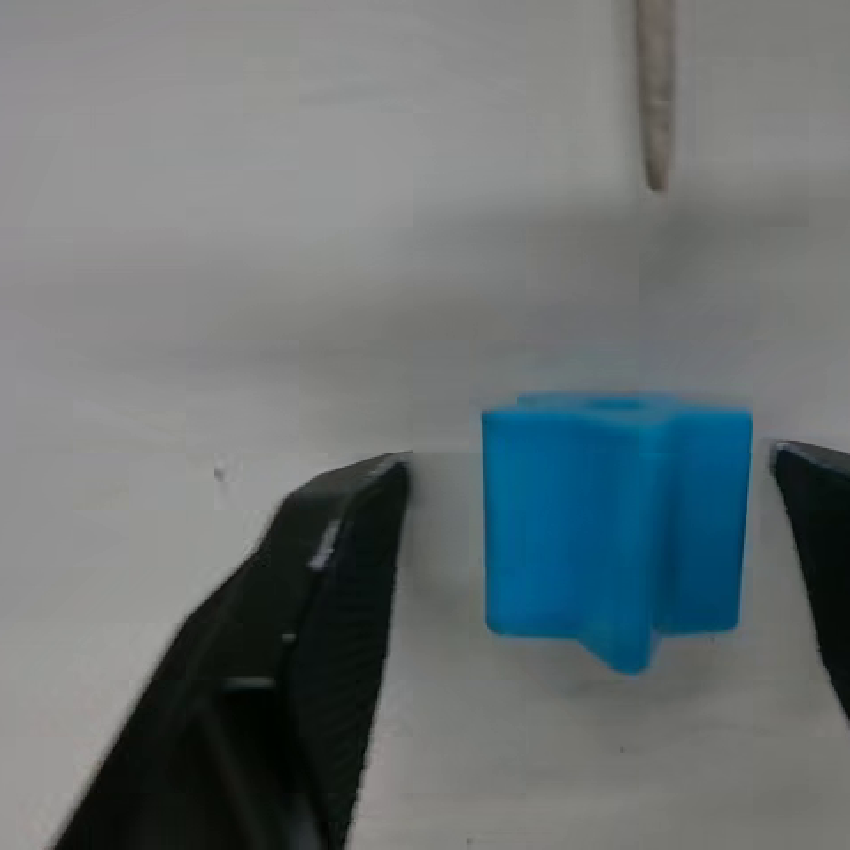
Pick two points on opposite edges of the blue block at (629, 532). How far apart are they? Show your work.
Actual span ≈ 3.3 cm
Edge pixels: (485, 530), (742, 535)
Span in the image = √((742 − 485)² + (535 − 530)²) = 257 px
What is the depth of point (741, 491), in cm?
8.7
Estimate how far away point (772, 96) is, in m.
0.092
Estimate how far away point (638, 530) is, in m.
0.080
